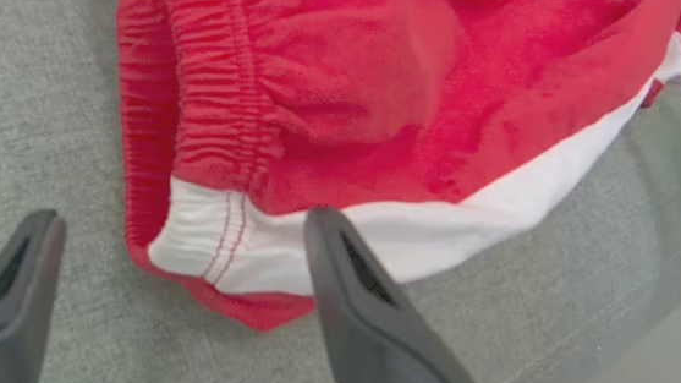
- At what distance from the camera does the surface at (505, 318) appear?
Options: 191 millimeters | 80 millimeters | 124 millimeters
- 191 millimeters
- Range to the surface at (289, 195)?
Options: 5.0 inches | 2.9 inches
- 5.0 inches
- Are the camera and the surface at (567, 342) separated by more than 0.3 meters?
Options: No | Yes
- No
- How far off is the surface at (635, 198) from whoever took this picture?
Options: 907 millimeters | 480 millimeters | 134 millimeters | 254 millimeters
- 254 millimeters
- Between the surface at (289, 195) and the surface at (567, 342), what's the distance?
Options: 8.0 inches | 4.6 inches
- 4.6 inches
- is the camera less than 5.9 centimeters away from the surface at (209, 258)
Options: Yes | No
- No
